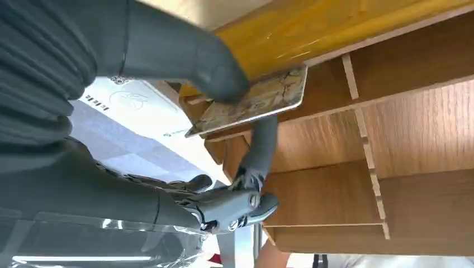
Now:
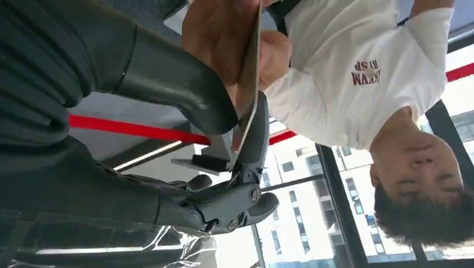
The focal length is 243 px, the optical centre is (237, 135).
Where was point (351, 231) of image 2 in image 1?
out of view
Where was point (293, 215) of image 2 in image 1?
out of view
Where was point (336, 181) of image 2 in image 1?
out of view
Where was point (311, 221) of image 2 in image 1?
out of view
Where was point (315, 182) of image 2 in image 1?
out of view
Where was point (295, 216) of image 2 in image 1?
out of view
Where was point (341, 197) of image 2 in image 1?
out of view
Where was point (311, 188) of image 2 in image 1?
out of view
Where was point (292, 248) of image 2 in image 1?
out of view
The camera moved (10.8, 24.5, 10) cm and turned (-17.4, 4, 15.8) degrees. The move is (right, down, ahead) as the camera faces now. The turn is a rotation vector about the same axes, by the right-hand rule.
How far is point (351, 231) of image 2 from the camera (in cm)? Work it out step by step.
In image 1: out of view, so can't triangulate
Estimated depth ≈ 318.7 cm
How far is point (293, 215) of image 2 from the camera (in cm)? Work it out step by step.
In image 1: out of view, so can't triangulate
Estimated depth ≈ 363.6 cm
